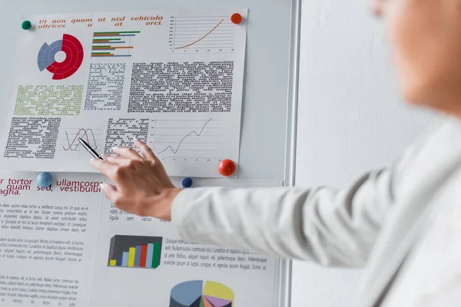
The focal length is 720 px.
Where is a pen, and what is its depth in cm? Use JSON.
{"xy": [90, 149], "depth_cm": 111.6}
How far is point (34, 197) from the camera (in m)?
1.158
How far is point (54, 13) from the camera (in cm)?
122.4
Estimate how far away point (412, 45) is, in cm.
71.5
